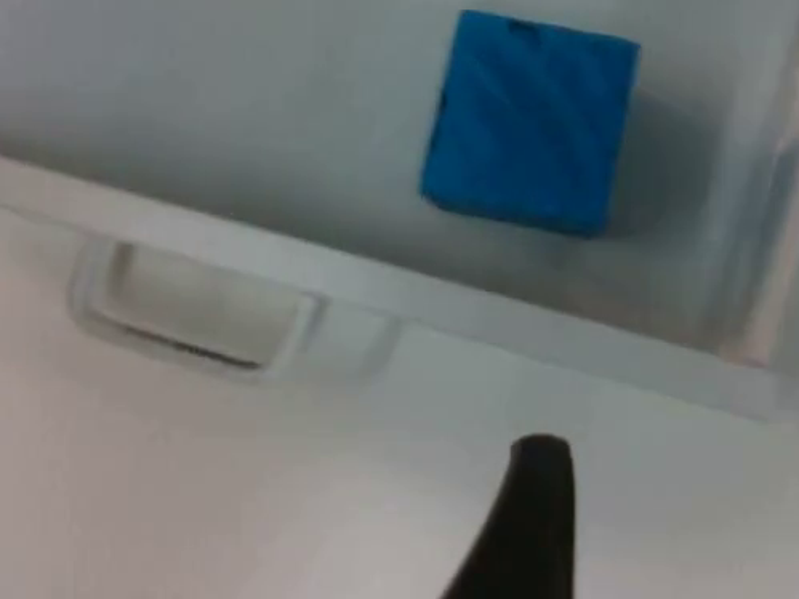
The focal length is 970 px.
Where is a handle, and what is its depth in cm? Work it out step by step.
Pixel: (104, 261)
Edges: (73, 279), (303, 346)
Size in pixels = sqrt((303 - 73)^2 + (346 - 279)^2) = 240 px
Real size ≈ 7.8 cm
Distance from the camera = focal length * real size / size in pixels = 970 * 7.8 / 240 = 31.5 cm
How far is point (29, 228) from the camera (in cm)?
31.9
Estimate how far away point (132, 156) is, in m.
0.324
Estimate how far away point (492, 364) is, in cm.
30.6
